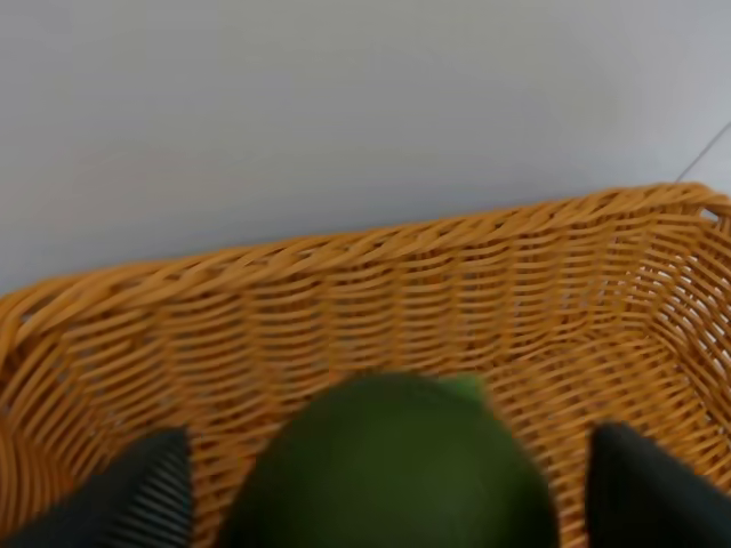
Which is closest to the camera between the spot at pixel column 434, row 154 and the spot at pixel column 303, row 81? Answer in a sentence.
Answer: Of the spot at pixel column 434, row 154 and the spot at pixel column 303, row 81, the shallower in depth is the spot at pixel column 303, row 81.
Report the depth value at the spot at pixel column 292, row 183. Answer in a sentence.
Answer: The spot at pixel column 292, row 183 has a depth from the camera of 29.5 cm.
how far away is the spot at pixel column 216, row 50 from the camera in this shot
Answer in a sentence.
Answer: In this image, the depth of the spot at pixel column 216, row 50 is roughly 23.7 cm.
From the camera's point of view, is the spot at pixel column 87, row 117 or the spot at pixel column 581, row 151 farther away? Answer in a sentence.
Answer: Of the pair the spot at pixel column 581, row 151 and the spot at pixel column 87, row 117, the one farther out is the spot at pixel column 581, row 151.
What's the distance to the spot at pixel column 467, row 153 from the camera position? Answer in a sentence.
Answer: The distance from the camera to the spot at pixel column 467, row 153 is 31.9 cm.
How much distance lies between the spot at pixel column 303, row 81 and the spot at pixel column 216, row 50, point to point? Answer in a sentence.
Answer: In the real scene, the spot at pixel column 303, row 81 and the spot at pixel column 216, row 50 are separated by 3.5 cm, point to point.
